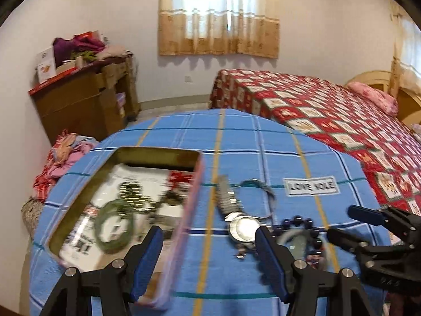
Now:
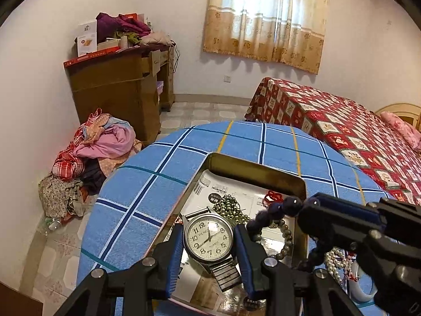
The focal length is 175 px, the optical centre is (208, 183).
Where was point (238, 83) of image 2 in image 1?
[200, 81]
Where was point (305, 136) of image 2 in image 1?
[237, 114]
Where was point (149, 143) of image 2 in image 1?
hidden
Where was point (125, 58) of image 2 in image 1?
[81, 77]
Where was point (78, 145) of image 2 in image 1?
[50, 167]
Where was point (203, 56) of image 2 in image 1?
[162, 60]
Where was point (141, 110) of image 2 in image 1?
[103, 124]
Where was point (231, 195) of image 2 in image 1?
[138, 181]
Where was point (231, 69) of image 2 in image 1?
[191, 69]
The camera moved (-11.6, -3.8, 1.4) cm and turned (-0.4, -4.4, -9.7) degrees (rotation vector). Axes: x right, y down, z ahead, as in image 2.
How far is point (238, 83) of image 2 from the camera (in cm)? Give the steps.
In image 1: (200, 81)
Lens distortion: too large to triangulate
Depth ≈ 190.0 cm
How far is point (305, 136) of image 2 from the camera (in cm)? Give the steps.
In image 1: (237, 114)
Lens distortion: too large to triangulate
Depth ≈ 38.1 cm
